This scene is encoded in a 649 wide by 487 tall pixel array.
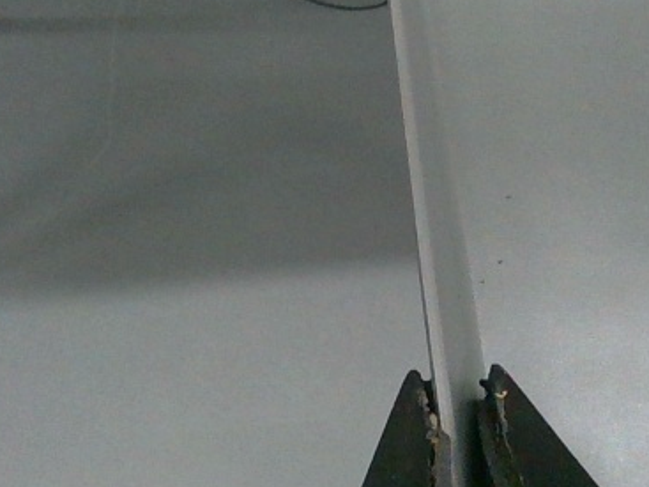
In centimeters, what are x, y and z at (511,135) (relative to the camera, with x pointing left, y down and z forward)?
(-3.5, -2.0, 13.0)

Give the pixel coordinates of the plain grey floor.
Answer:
(126,238)

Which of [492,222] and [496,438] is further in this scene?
[492,222]

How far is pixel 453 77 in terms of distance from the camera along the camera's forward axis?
13.8cm

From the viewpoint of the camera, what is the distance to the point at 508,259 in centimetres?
11.7

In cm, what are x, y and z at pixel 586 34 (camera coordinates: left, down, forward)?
(-5.3, -4.3, 14.2)

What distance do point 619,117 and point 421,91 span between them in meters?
0.038

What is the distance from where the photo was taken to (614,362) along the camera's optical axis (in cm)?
10.5

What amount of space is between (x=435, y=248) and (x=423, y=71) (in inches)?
1.67

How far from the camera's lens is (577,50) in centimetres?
14.0

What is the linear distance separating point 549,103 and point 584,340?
4.9cm

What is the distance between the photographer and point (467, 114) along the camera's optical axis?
0.133m

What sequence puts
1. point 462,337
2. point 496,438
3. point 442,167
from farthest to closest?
1. point 442,167
2. point 462,337
3. point 496,438

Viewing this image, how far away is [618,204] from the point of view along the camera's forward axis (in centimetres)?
12.0

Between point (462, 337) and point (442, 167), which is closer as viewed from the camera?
point (462, 337)

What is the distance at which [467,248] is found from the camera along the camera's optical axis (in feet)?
0.392

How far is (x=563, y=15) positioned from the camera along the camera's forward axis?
145mm
